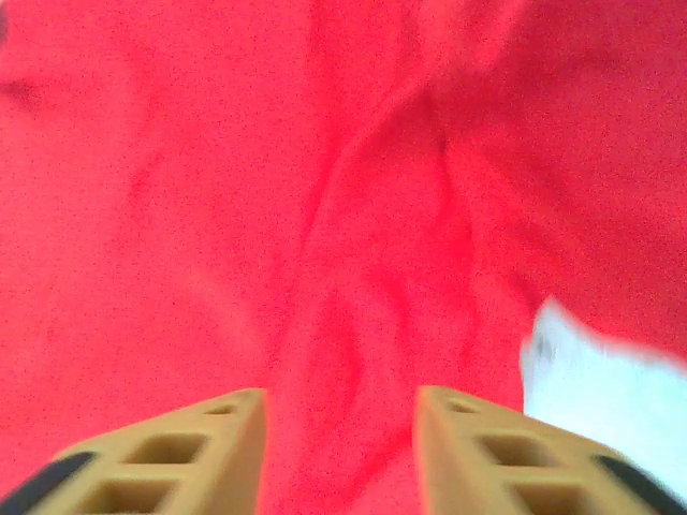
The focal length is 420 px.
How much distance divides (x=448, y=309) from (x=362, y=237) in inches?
1.68

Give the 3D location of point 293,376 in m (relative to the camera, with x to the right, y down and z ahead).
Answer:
(-0.021, 0.054, 0.189)

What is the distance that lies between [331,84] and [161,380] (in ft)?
0.55

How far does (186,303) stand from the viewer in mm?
207

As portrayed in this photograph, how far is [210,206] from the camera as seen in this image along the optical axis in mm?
195

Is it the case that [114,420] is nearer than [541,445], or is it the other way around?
[541,445]

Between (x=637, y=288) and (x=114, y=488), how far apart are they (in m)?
0.15

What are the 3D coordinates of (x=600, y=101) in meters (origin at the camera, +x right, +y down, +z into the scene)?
(0.082, -0.048, 0.132)

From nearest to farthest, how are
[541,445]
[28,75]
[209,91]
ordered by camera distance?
[541,445] < [209,91] < [28,75]

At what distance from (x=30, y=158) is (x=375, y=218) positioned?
20.6cm

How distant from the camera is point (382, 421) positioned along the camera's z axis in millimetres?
175

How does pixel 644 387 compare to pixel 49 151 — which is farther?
pixel 49 151

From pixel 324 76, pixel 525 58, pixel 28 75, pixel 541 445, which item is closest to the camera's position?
pixel 541 445

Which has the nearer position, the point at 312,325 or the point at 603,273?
the point at 603,273

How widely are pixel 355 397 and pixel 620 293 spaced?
10.6cm

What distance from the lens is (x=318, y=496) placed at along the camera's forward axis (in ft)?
0.62

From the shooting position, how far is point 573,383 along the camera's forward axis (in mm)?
147

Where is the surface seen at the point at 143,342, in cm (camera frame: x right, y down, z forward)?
(-10.4, 4.6, 22.1)

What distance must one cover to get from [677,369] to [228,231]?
177 millimetres

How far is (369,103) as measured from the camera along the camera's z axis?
16.1 centimetres

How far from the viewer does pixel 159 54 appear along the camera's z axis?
0.642 feet

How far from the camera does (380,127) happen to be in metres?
0.16

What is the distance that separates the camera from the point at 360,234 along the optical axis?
0.17 m
